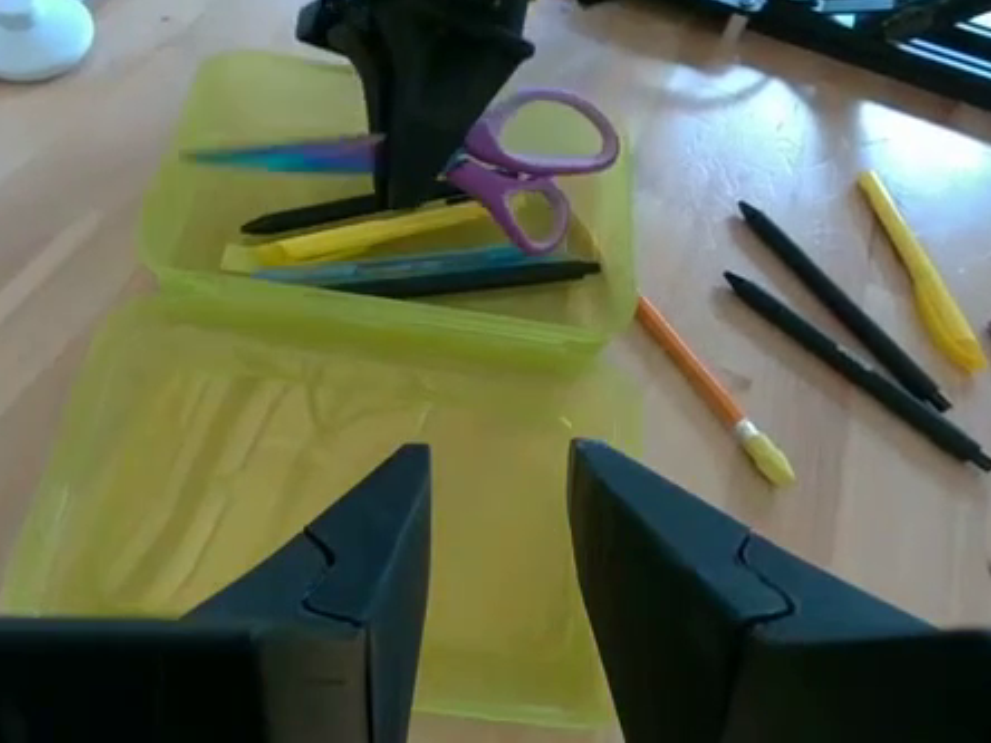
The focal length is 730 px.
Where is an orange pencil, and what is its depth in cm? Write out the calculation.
Pixel: (771, 462)
Edge pixels: (636, 308), (789, 483)
Size in the image = √((789 - 636)² + (483 - 308)²) = 232 px
True size ≈ 10.5 cm
Distance from the camera = focal length · true size / size in the image = 730 · 10.5 / 232 = 33.0 cm
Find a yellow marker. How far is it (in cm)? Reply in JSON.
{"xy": [943, 320], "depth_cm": 37.0}
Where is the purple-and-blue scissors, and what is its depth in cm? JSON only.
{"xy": [492, 172], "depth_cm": 32.8}
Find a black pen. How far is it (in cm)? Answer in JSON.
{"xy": [943, 433], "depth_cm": 33.3}
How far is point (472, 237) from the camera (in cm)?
37.1
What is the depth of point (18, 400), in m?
0.299
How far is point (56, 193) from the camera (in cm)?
36.5
